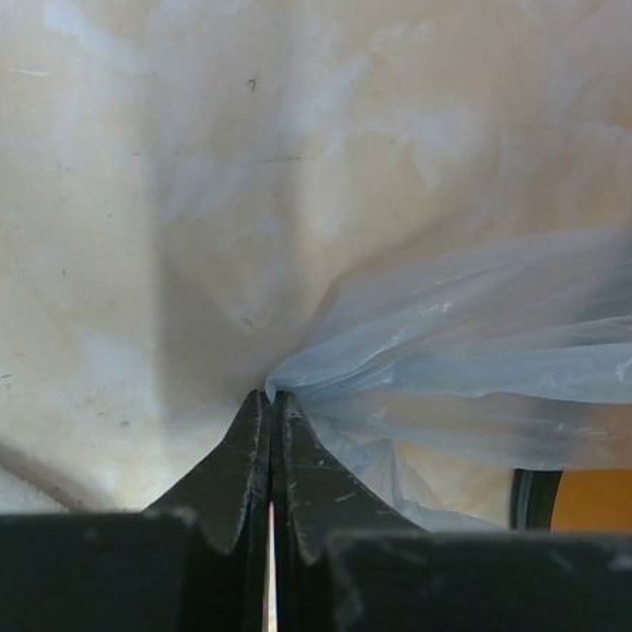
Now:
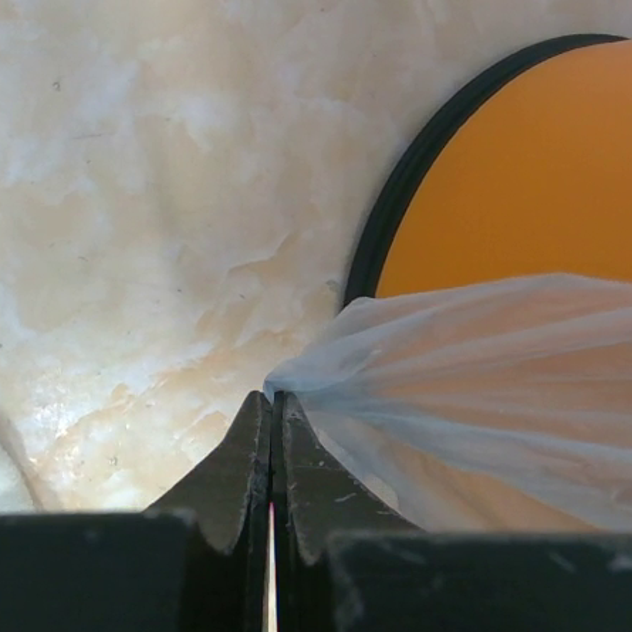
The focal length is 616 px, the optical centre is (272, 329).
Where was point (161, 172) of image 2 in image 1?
[368, 213]
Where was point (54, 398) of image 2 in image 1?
hidden
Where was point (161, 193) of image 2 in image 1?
[362, 242]
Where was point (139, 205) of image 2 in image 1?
[332, 256]
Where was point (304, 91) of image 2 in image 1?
[578, 111]
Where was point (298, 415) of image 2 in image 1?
on the gripper
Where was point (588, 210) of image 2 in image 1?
out of view
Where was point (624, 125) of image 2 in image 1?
out of view
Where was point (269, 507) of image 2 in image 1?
on the gripper
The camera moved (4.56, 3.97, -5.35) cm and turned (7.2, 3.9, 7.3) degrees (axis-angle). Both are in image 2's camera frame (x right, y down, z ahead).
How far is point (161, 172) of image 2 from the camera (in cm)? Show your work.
Match in image 1: (368, 213)
Lens distortion: small
Without the rotation = (368, 213) rotated by (-7.2, -3.9, -7.3) degrees = (314, 284)
Shift in x = 314 − 161 = 153 px
Pixels from centre = 314 − 272 = 42 px
Depth = (focal length × move right − pixels from centre × move ahead) ÷ shift = (616 × 4.56 − 42 × (-5.35)) ÷ 153 = (2808.96 − (-224.7)) ÷ 153 = 3033.66 ÷ 153 = 19.8 cm
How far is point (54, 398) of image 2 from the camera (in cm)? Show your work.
Match in image 1: hidden, so can't triangulate
Depth by eye ≈ 20.2 cm
